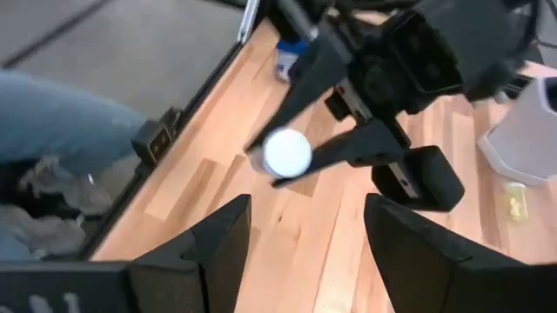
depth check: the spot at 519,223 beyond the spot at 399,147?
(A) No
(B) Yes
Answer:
B
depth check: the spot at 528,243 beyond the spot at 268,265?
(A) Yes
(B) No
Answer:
A
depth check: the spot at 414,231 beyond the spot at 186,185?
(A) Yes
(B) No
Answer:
B
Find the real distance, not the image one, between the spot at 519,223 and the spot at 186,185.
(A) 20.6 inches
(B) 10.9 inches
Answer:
A
